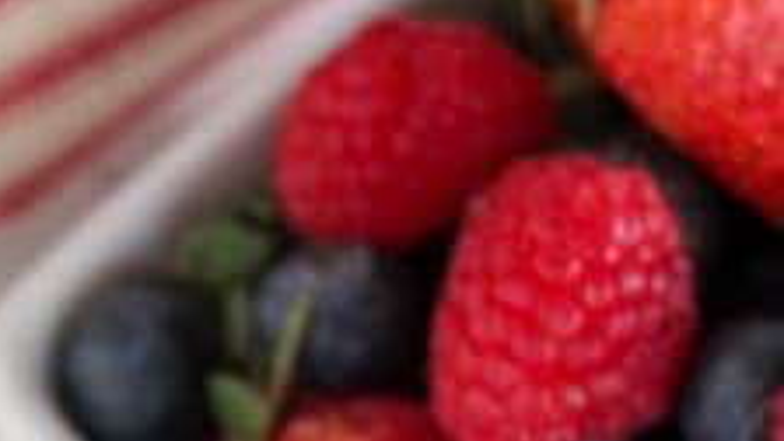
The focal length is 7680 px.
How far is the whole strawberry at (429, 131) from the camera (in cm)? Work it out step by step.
Edge pixels: (274, 131), (554, 131)
True size ≈ 2.7 cm
Size in pixels = 554 − 274 = 280 px
Depth = focal length × true size / size in pixels = 7680 × 2.7 / 280 = 74.1 cm
